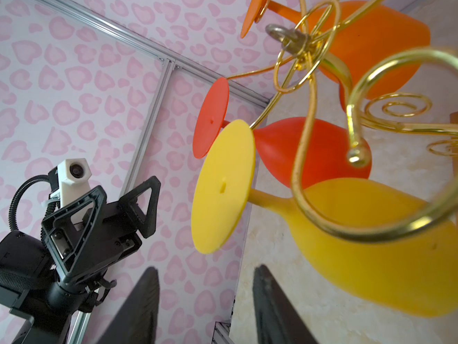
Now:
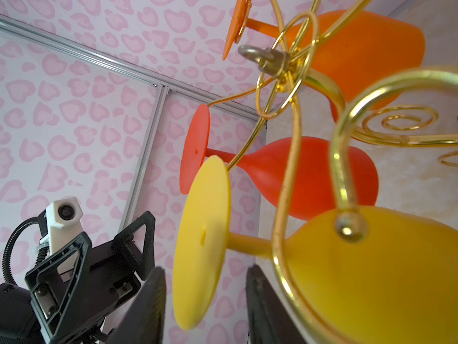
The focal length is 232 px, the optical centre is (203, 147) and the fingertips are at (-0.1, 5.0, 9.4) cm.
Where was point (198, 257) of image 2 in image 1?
[218, 202]
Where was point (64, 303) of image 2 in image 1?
[79, 246]
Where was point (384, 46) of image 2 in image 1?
[393, 40]
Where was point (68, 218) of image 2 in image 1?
[78, 176]
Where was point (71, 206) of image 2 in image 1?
[81, 166]
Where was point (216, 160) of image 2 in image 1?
[240, 122]
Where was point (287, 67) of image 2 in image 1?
[308, 48]
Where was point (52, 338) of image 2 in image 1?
[67, 275]
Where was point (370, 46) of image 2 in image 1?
[381, 38]
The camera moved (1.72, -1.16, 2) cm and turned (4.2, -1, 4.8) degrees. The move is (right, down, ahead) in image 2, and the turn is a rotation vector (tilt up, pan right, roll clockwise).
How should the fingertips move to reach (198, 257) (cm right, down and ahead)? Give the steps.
In image 1: (218, 202)
Lens distortion: small
Corrected for the turn = (218, 202) rotated by (-4.2, 1, -4.8) degrees = (228, 219)
Parallax in y = 219 − 257 = -38 px
Pixels from centre = 219 − 147 = 72 px
Depth = (focal length × move down − pixels from centre × move ahead) ÷ parallax = (232 × (-1.16) − 72 × 2) ÷ (-38) = (-269.12 − 144) ÷ (-38) = -413.12 ÷ (-38) = 10.9 cm
Right of the camera ≈ -0.2 cm
Down from the camera ≈ 4.8 cm
Offset = (right, down, depth) − fingertips = (-0.2, 4.8, 10.9) − (-0.1, 5.0, 9.4) = (-0.1, -0.2, 1.5) cm
Between the fingers? maybe
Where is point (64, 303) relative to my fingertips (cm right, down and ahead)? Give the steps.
In image 1: (79, 246)
Lens distortion: small
Corrected for the turn = (79, 246) rotated by (-4.2, 1, -4.8) degrees = (89, 276)
Parallax in y = 276 − 303 = -27 px
Pixels from centre = 276 − 147 = 129 px
Depth = (focal length × move down − pixels from centre × move ahead) ÷ parallax = (232 × (-1.16) − 129 × 2) ÷ (-27) = (-269.12 − 258) ÷ (-27) = -527.12 ÷ (-27) = 19.5 cm
Right of the camera ≈ -11.6 cm
Down from the camera ≈ 12.3 cm
Offset = (right, down, depth) − fingertips = (-11.6, 12.3, 19.5) − (-0.1, 5.0, 9.4) = (-11.5, 7.3, 10.1) cm
Between the fingers? no
